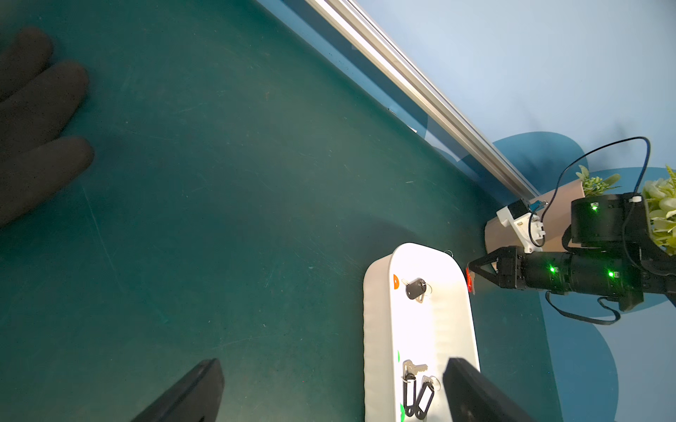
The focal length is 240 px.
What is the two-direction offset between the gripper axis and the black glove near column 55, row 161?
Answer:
left by 174 mm, up by 54 mm
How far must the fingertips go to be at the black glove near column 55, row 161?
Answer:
201 mm
